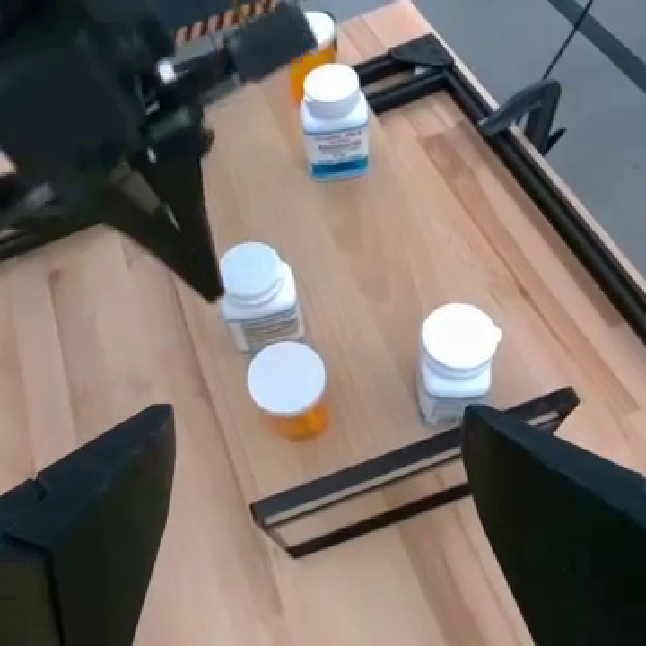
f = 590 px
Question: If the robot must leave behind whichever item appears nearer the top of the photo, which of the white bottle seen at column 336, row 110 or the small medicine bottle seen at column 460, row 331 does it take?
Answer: the small medicine bottle

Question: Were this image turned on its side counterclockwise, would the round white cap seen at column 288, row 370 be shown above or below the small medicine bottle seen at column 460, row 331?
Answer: below

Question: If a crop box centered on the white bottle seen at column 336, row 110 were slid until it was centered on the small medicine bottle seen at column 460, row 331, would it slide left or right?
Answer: right

